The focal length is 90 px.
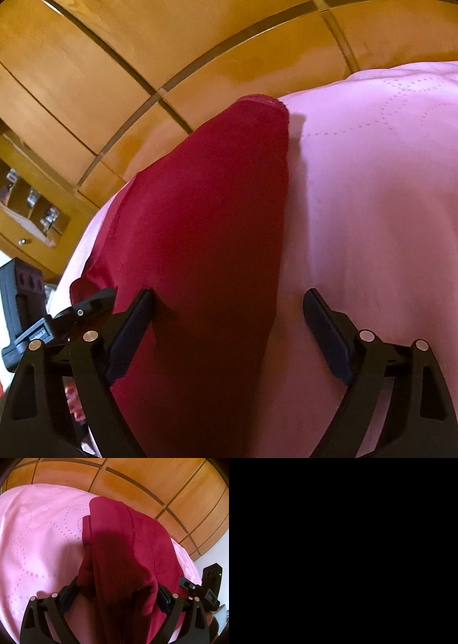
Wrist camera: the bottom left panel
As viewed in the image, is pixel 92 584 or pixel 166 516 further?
pixel 166 516

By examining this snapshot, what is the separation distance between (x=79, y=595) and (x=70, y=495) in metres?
0.29

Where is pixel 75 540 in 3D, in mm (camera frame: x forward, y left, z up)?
(141, 64, 23)

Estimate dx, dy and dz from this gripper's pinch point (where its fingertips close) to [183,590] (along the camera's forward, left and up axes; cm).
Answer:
(0.1, -15.2, -4.5)

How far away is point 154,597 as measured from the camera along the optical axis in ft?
0.25

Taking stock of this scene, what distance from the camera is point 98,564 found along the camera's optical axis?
0.09 m

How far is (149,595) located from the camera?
75mm

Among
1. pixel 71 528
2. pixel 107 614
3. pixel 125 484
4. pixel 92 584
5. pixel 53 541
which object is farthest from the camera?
pixel 125 484

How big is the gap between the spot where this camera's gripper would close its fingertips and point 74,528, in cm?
11.5

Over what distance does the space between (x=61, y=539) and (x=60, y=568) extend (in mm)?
52

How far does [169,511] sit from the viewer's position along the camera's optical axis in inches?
15.75

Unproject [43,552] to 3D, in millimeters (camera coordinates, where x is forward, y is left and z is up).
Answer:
(98, 102, 2)

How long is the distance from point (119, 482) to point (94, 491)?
0.13 metres

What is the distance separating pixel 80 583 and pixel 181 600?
0.11 m

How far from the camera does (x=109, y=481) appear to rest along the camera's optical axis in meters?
0.30

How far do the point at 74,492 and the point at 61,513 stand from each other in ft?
0.55

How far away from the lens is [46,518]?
0.426 ft

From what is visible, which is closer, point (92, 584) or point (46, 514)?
point (92, 584)

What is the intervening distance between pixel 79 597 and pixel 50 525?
0.13 m

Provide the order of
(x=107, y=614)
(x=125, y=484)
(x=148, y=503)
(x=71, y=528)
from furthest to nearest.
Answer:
(x=148, y=503) → (x=125, y=484) → (x=71, y=528) → (x=107, y=614)

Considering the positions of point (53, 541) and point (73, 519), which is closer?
point (53, 541)

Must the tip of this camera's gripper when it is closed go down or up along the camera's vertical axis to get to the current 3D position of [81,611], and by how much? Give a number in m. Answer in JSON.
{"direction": "down", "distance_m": 0.035}

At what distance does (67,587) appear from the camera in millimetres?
80

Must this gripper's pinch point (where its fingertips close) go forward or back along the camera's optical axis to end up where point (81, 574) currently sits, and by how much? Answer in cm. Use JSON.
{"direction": "back", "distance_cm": 3.1}

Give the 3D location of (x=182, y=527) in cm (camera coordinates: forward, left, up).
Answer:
(47.6, -50.7, 18.9)

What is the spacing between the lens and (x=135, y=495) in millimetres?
358

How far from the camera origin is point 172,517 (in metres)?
0.42
